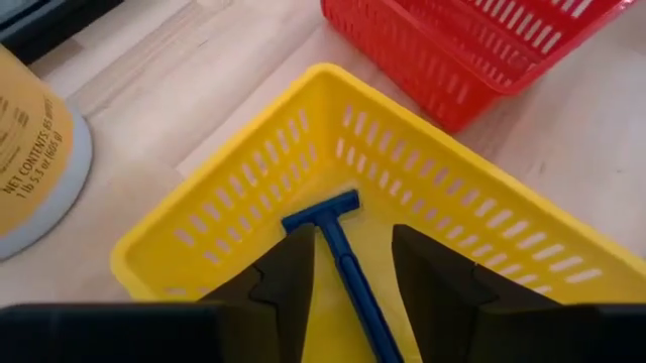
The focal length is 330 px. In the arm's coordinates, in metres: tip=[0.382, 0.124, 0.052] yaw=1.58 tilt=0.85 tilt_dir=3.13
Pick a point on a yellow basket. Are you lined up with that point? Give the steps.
Yellow basket: at (335, 140)
Going straight down, the gripper lands at: (347, 271)
Gap right in the image ~ -0.005 m
Gap up in the image ~ 0.064 m
Image right, in the arm's axes = (cos(yaw), sin(yaw)) = (cos(1.58), sin(1.58)) = (-0.009, 1.000)
Image up, in the arm's axes = (-sin(yaw), cos(yaw)) = (-1.000, -0.009)
Move = gap right * image right + gap up * image up = -0.005 * (-0.009, 1.000) + 0.064 * (-1.000, -0.009) = (-0.064, -0.006) m
Goal = tip + move = (0.382, 0.124) + (-0.064, -0.006) = (0.318, 0.118) m
Distance to move = sqrt((-0.064)**2 + (-0.006)**2) = 0.064 m
Lined up (within 0.02 m)? 0.064 >= 0.02, so no
